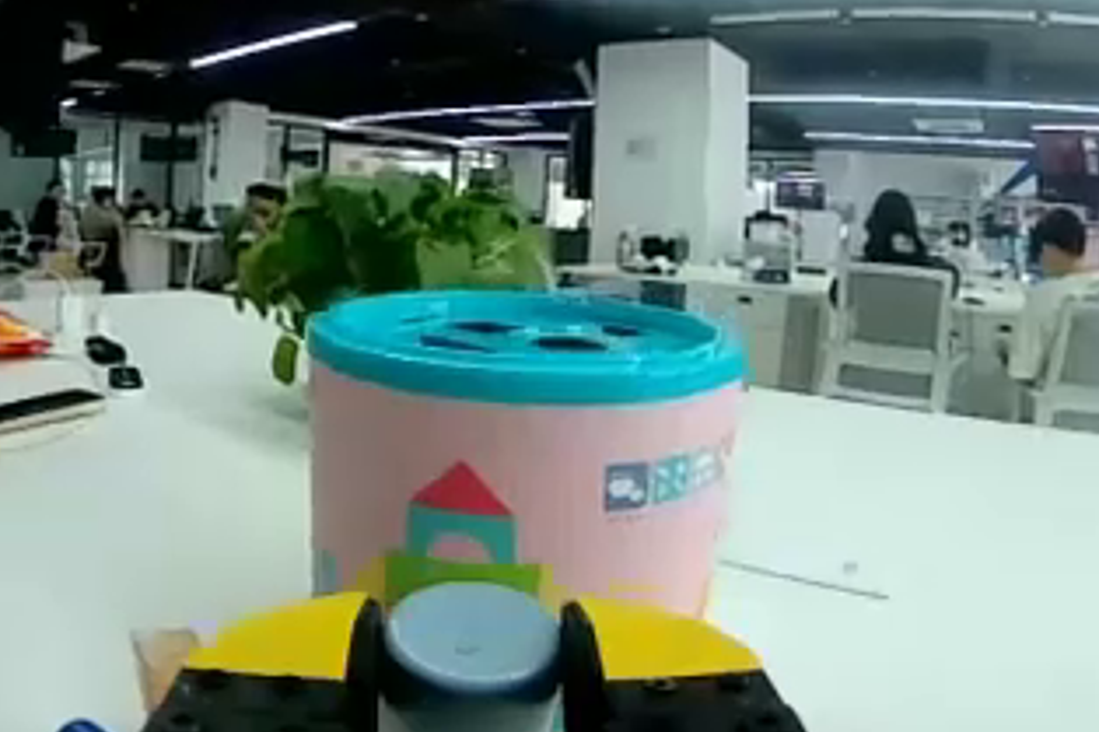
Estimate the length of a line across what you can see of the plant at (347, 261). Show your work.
Physical span: about 33.9 cm
Opposite edges: (236, 304), (507, 200)
Apparent span = sqrt((507 - 236)^2 + (304 - 200)^2) = 290 px
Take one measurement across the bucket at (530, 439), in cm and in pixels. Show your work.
Physical span: about 16.9 cm
Opposite edges: (313, 444), (730, 454)
Apparent span = sqrt((730 - 313)^2 + (454 - 444)^2) = 417 px
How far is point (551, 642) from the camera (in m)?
0.101
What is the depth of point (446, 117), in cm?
580.1
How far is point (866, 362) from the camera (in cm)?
240.5
